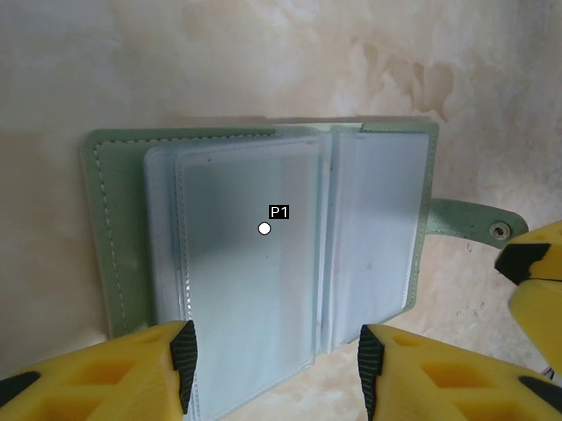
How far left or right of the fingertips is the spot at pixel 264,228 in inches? left 0.2 in
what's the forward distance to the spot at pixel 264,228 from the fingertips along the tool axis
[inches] 1.3 in
